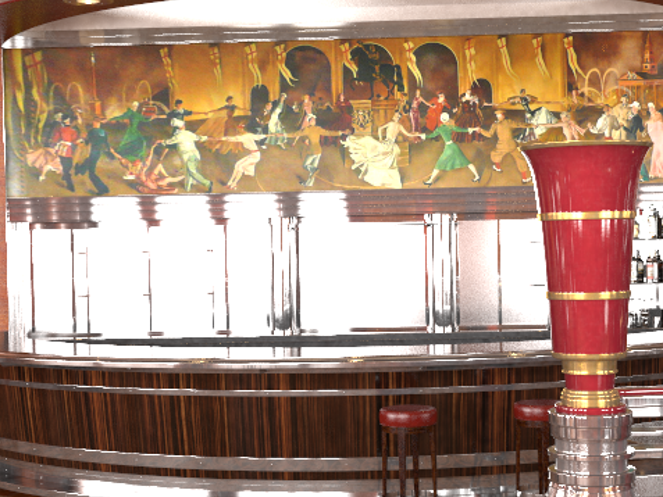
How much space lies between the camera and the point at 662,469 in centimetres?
852

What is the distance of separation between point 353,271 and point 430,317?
80 centimetres

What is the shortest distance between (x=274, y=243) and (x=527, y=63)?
272 cm

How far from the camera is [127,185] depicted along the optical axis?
10.9 meters

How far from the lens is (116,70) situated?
10.9 meters

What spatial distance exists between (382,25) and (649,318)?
3.42 metres

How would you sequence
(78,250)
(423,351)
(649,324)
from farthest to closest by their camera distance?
(78,250) > (649,324) > (423,351)

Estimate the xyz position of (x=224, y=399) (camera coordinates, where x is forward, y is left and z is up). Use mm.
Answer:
(8013, 694, -979)

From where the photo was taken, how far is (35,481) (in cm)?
886

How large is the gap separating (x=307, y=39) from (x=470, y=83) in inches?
57.9

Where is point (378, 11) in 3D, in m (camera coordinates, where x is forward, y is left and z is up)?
(10.73, -0.41, 2.06)

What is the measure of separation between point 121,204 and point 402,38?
113 inches

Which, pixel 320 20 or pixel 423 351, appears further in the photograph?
pixel 320 20

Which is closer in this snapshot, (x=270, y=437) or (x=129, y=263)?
(x=270, y=437)

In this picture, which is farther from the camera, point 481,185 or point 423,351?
point 481,185

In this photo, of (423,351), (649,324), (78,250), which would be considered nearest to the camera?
(423,351)

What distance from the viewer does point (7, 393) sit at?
29.5ft

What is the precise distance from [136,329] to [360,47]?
3.22 m

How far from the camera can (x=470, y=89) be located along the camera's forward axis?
10741mm

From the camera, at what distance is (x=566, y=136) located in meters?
10.7

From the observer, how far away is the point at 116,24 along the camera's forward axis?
1087 cm

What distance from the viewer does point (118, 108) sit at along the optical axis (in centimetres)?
1094

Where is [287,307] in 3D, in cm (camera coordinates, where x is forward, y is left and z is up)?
(1087, 39, -52)
